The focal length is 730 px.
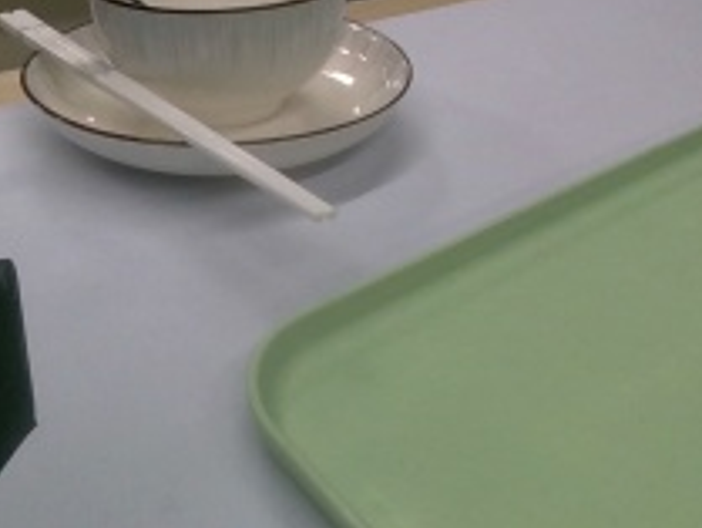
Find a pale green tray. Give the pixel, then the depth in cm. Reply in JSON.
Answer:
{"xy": [609, 374], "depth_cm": 22.9}

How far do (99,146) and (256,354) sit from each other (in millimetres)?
126

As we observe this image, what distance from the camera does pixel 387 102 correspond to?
0.334 meters

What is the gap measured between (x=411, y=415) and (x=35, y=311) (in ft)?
0.424

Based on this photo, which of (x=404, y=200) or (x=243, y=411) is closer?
(x=243, y=411)

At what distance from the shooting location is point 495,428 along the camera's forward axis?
8.16 inches

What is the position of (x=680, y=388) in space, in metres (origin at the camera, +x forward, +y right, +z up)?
(0.227, 0.099, -0.037)

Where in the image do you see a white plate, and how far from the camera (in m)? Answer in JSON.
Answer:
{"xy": [361, 85], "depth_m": 0.363}

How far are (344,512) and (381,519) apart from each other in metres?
0.014

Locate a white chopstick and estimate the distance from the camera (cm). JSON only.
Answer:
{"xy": [172, 116], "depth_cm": 27.9}

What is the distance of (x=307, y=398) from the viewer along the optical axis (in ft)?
0.688

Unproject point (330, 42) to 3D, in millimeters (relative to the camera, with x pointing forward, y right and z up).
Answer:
(321, -9, 99)

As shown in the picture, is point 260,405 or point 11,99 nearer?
point 260,405

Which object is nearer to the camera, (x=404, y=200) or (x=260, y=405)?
(x=260, y=405)

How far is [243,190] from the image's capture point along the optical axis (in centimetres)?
30.9

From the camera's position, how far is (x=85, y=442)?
0.197m

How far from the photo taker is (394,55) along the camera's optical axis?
363mm

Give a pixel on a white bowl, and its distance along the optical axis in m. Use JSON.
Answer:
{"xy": [216, 18], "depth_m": 0.274}

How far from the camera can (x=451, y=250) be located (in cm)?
25.8

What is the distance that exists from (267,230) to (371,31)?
155 millimetres

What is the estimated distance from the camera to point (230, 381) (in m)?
0.219
